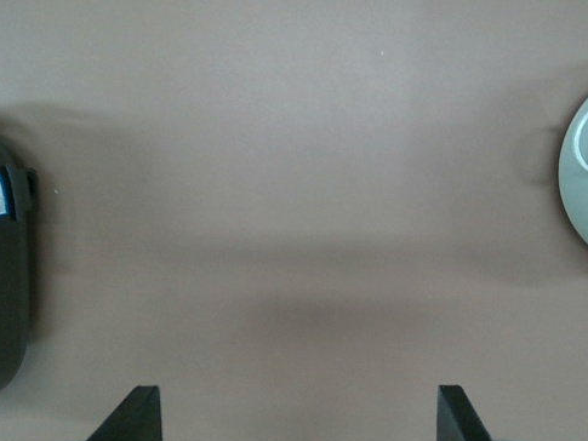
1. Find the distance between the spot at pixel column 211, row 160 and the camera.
roughly 587 mm
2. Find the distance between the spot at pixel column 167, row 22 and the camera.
roughly 567 mm
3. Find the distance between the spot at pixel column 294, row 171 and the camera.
roughly 578 mm
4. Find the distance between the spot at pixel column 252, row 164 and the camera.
roughly 582 mm
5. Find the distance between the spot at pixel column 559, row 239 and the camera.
roughly 556 mm
